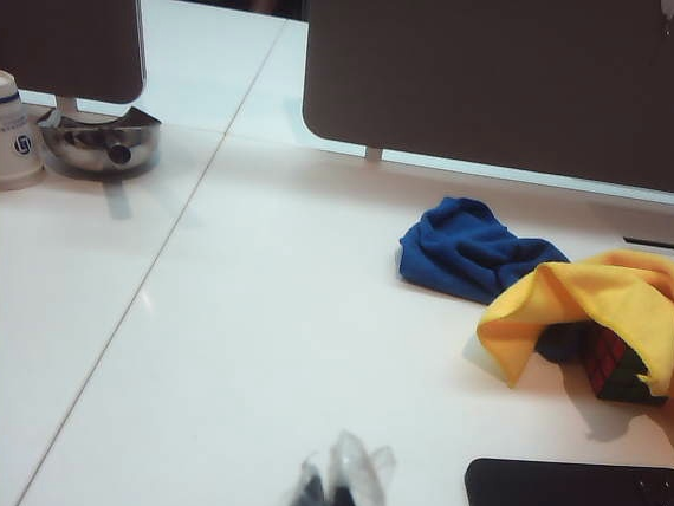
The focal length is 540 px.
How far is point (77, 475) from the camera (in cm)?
31.4
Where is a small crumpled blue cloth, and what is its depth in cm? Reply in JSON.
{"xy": [474, 251], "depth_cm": 52.1}
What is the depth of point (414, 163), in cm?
75.7
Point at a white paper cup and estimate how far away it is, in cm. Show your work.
Pixel: (13, 130)
Endpoints: (16, 86), (16, 181)
Size in pixels = 181 - 86 = 95 px
Actual size ~ 9.0 cm
Distance = focal length * actual size / size in pixels = 540 * 9.0 / 95 = 51.2 cm
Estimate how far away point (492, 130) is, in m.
0.709
